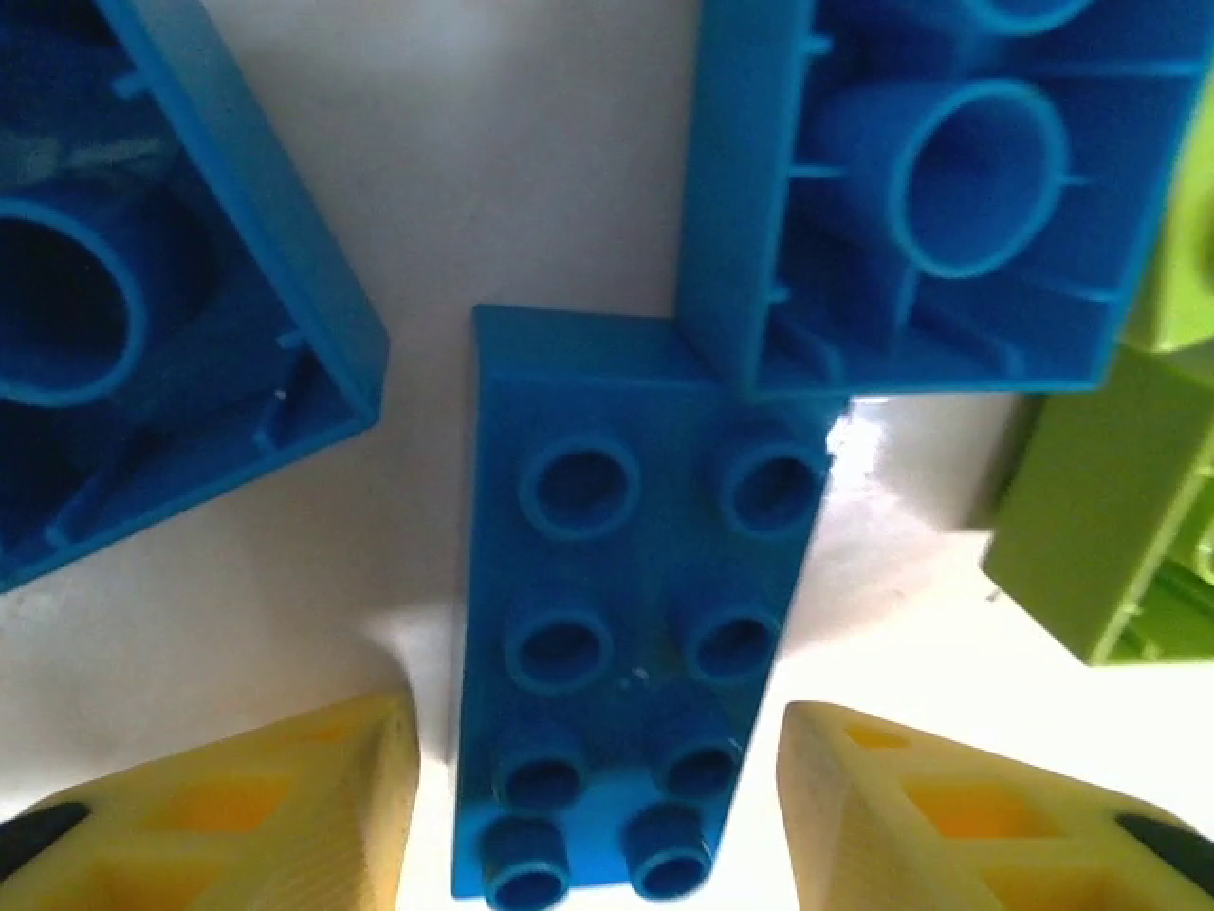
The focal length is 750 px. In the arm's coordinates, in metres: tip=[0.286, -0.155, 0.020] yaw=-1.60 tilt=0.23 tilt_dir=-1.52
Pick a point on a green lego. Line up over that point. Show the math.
Green lego: pixel (1120, 515)
Spot straight below the gripper: (600, 734)
Offset right in the image ~ 0.051 m
Offset up in the image ~ 0.034 m
Image right, in the arm's axes = (cos(yaw), sin(yaw)) = (cos(-1.60), sin(-1.60)) = (-0.029, -1.000)
Image up, in the arm's axes = (-sin(yaw), cos(yaw)) = (1.000, -0.029)
Move = offset right * image right + offset up * image up = 0.051 * (-0.029, -1.000) + 0.034 * (1.000, -0.029) = (0.033, -0.052) m
Goal = tip + move = (0.286, -0.155) + (0.033, -0.052) = (0.319, -0.207) m
Length of the move = sqrt(0.033**2 + (-0.052)**2) = 0.062 m
Lined up before moving (within 0.02 m)? 0.062 >= 0.02, so no
